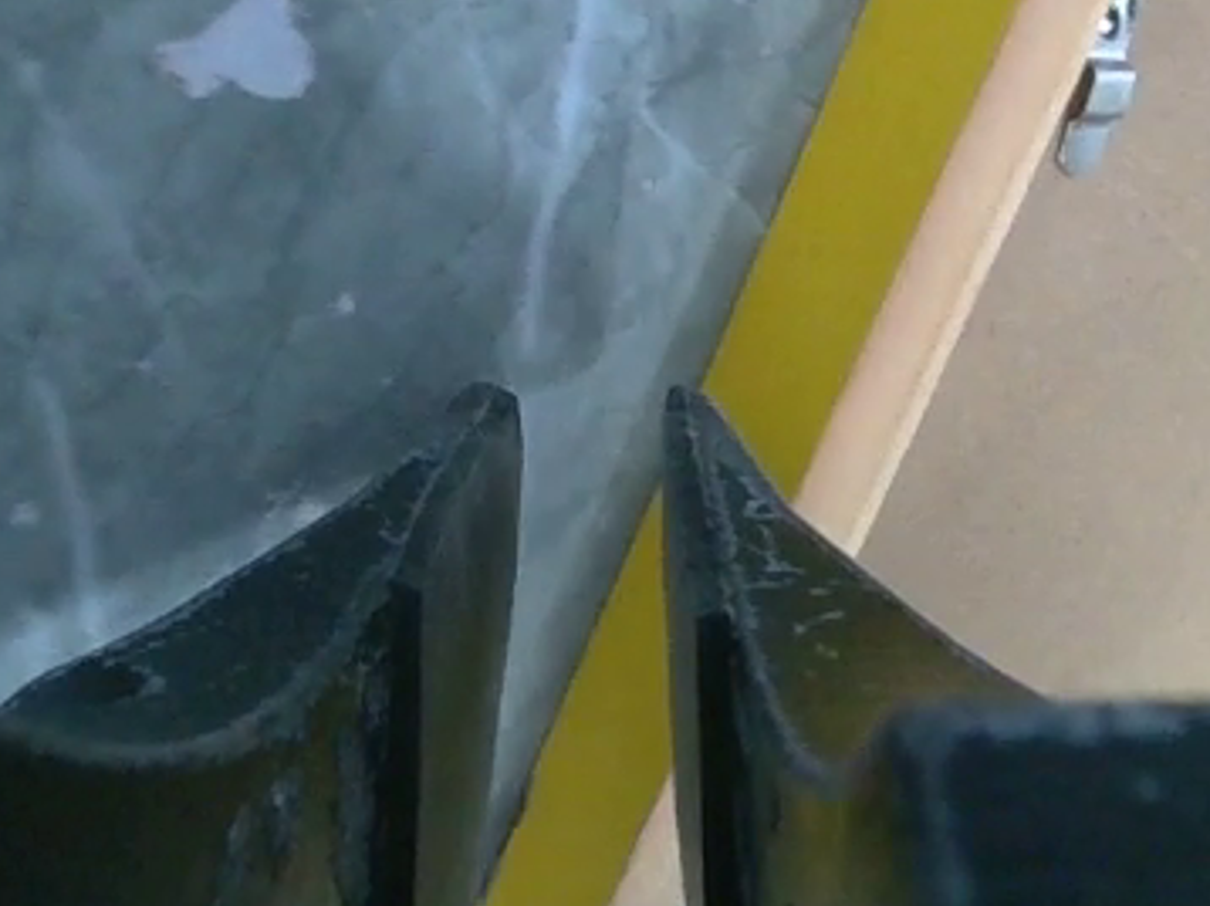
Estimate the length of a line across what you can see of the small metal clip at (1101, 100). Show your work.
True size ≈ 2.1 cm
Endpoints: (1074, 173), (1138, 2)
Size in the image = sqrt((1138 - 1074)^2 + (173 - 2)^2) = 183 px
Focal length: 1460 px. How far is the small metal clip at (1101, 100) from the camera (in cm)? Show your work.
Distance = focal length * true size / size in the image = 1460 * 2.1 / 183 = 16.8 cm
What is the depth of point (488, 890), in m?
0.181
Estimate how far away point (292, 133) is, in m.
0.129
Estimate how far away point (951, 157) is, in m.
0.154
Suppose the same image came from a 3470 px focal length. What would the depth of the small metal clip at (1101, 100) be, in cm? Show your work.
Distance = focal length * true size / size in the image = 3470 * 2.1 / 183 = 39.8 cm
